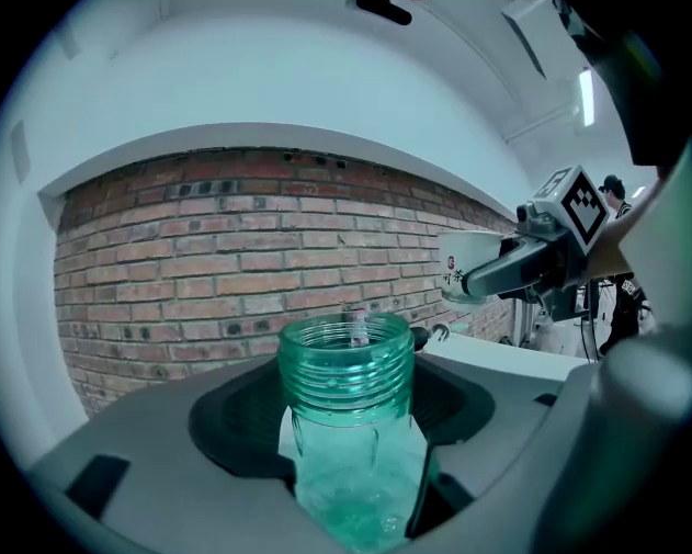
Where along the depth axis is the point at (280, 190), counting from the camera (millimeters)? Roughly 459 mm.
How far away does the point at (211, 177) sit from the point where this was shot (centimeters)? Roughly 37.5 cm.
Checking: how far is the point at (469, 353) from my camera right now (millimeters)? Somewhere near 415 mm.
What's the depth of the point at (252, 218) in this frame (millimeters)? Roughly 427 mm from the viewpoint.
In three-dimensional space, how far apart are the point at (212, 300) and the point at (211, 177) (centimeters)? I'd say 37.2 cm.
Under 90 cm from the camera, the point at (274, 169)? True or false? True
